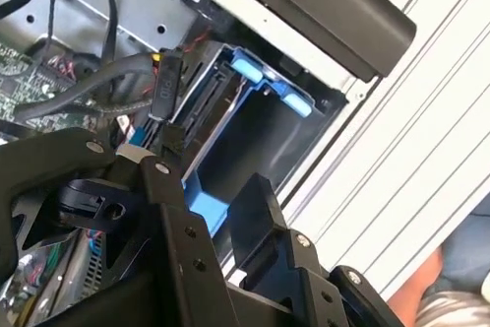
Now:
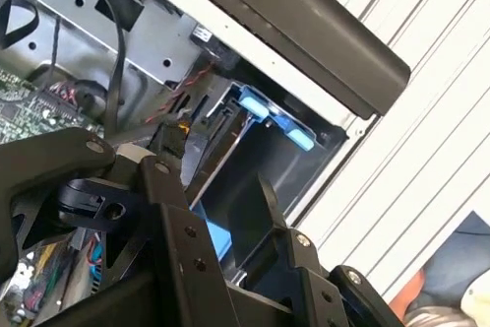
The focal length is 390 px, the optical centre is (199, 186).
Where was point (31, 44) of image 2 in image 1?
[29, 17]
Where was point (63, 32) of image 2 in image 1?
[61, 4]
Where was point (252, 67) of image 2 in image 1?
[245, 27]
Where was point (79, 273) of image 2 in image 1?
[79, 250]
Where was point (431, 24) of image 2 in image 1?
out of view
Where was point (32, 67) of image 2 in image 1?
[31, 41]
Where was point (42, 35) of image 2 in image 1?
[40, 8]
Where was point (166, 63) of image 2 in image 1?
[160, 29]
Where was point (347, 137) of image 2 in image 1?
[347, 101]
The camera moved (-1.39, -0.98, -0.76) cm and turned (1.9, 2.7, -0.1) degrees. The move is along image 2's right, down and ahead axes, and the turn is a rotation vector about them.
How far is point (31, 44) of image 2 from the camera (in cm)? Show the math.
In image 1: (29, 17)
Lens distortion: small
With the camera's turn undone = (29, 17) rotated by (-1.9, -2.7, 0.1) degrees = (9, 28)
Disparity in x = 9 - 31 = -22 px
Pixels from centre = 9 - 199 = -190 px
Depth = (focal length × move right - pixels from centre × move ahead) / disparity = (390 × (-1.39) - (-190) × (-0.76)) / (-22) = (-542.1 - 144.4) / (-22) = -686.5 / (-22) = 31.2 cm
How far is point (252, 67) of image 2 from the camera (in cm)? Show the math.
In image 1: (245, 27)
Lens distortion: small
With the camera's turn undone = (245, 27) rotated by (-1.9, -2.7, 0.1) degrees = (226, 43)
Disparity in x = 226 - 252 = -26 px
Pixels from centre = 226 - 199 = 27 px
Depth = (focal length × move right - pixels from centre × move ahead) / disparity = (390 × (-1.39) - 27 × (-0.76)) / (-26) = (-542.1 - (-20.52)) / (-26) = -521.58 / (-26) = 20.1 cm
